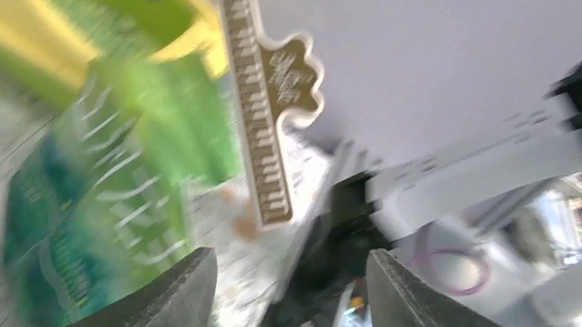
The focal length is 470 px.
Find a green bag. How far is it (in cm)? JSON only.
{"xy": [141, 138], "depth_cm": 32.3}
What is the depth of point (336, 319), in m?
0.552
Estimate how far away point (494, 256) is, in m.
0.795
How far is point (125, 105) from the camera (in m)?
0.331
